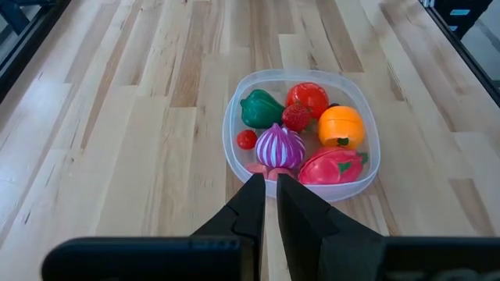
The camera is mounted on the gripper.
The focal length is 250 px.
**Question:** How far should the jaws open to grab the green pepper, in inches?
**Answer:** 2.1in

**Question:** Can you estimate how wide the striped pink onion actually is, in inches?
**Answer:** 2.2in

